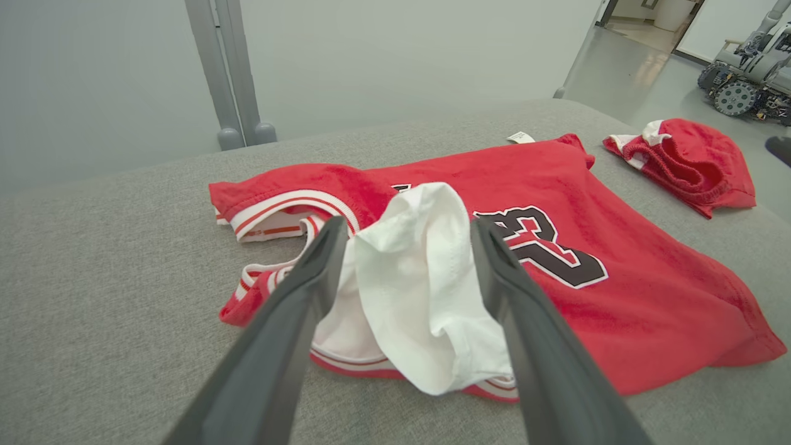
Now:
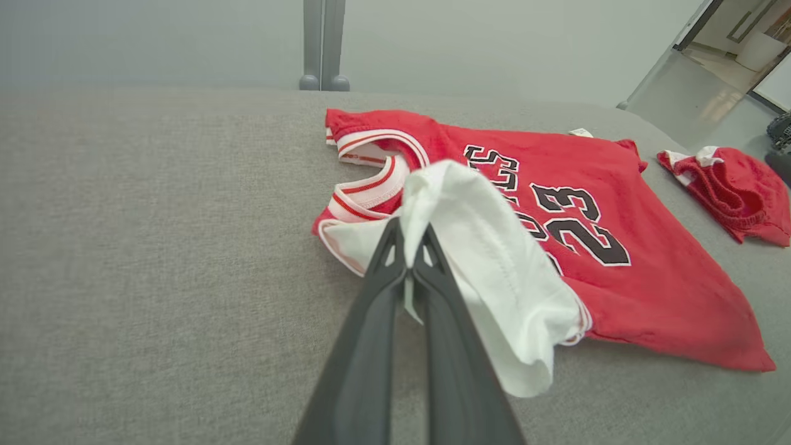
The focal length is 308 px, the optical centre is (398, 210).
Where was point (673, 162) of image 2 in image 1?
[621, 146]
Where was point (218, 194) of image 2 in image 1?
[72, 332]
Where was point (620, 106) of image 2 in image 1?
[557, 94]
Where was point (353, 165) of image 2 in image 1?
[257, 243]
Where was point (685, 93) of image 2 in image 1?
[615, 65]
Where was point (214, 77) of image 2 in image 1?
[120, 153]
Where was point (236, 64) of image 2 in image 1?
[141, 135]
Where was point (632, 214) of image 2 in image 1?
[591, 221]
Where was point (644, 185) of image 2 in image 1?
[596, 182]
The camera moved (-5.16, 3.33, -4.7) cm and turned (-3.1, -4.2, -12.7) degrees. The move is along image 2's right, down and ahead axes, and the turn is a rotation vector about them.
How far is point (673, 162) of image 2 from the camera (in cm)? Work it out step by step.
Match in image 1: (621, 146)
Lens distortion: too large to triangulate
Estimated depth: about 43.8 cm
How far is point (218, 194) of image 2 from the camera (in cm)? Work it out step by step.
Match in image 1: (72, 332)
Lens distortion: too large to triangulate
Estimated depth: about 23.6 cm
